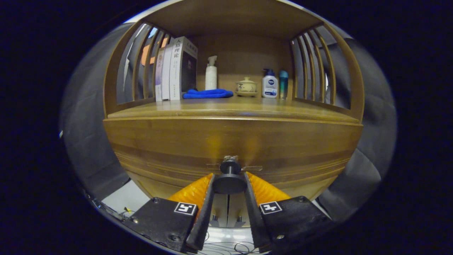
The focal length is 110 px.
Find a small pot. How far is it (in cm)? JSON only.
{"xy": [246, 85], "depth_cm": 35.0}
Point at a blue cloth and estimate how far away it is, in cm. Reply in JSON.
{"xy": [217, 93], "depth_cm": 30.9}
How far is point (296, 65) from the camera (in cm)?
33.4
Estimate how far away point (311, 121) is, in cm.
11.4
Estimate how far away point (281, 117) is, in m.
0.122
